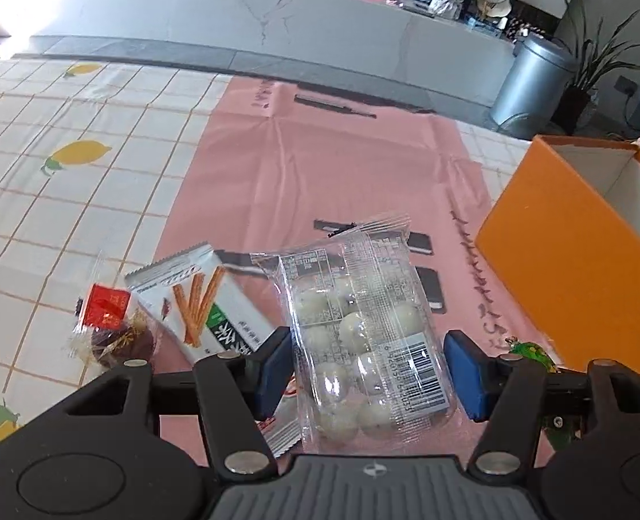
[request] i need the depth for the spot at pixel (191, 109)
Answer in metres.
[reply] The spot at pixel (191, 109) sits about 0.402 m away.
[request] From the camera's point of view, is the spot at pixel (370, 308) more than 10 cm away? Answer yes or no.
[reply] Yes.
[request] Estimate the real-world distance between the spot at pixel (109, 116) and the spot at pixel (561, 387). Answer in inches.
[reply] approx 16.7 in
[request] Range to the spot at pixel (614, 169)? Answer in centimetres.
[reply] I'd say 37.0 cm.
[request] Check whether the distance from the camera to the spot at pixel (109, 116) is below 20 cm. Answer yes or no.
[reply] No.
